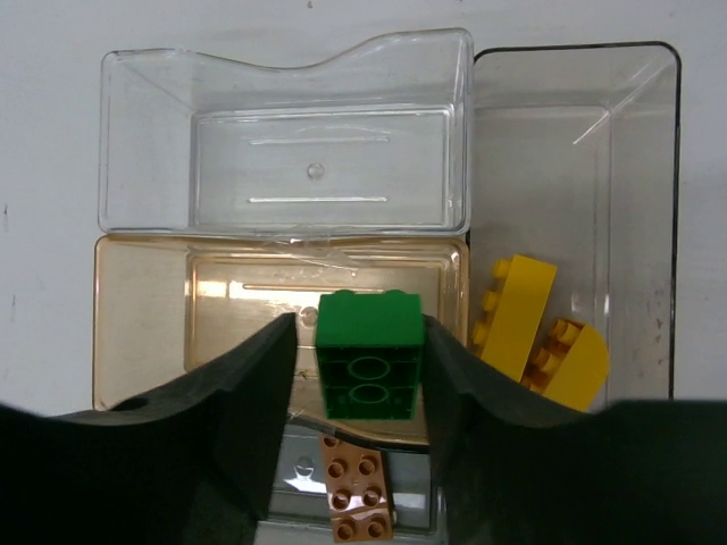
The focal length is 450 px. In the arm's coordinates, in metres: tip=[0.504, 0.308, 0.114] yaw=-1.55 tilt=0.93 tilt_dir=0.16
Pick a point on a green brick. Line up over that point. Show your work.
Green brick: pixel (369, 334)
Spot straight below the gripper: (355, 326)
Offset right in the image ≈ 0.008 m
Offset up in the image ≈ 0.000 m
Image right, in the arm's axes = (cos(yaw), sin(yaw)) = (cos(-1.55), sin(-1.55)) = (0.021, -1.000)
Image up, in the arm's axes = (-sin(yaw), cos(yaw)) = (1.000, 0.021)
Move = offset right * image right + offset up * image up = 0.008 * (0.021, -1.000) + 0.000 * (1.000, 0.021) = (0.000, -0.008) m
New position = tip + move = (0.504, 0.308) + (0.000, -0.008) = (0.504, 0.300) m
Distance to move = sqrt(0.000^2 + (-0.008)^2) = 0.008 m
Lined up before the move (within 0.02 m)? 0.008 < 0.02, so yes
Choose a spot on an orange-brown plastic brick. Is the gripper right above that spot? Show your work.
Orange-brown plastic brick: pixel (359, 505)
Spot straight below the gripper: (355, 326)
Offset right in the image ≈ -0.017 m
Offset up in the image ≈ -0.098 m
Image right, in the arm's axes = (cos(yaw), sin(yaw)) = (cos(-1.55), sin(-1.55)) = (0.021, -1.000)
Image up, in the arm's axes = (-sin(yaw), cos(yaw)) = (1.000, 0.021)
Move = offset right * image right + offset up * image up = -0.017 * (0.021, -1.000) + (-0.098) * (1.000, 0.021) = (-0.098, 0.015) m
New position = tip + move = (0.504, 0.308) + (-0.098, 0.015) = (0.406, 0.323) m
Distance to move = sqrt((-0.098)^2 + 0.015^2) = 0.099 m
Lined up (within 0.02 m)? 0.099 >= 0.02, so no
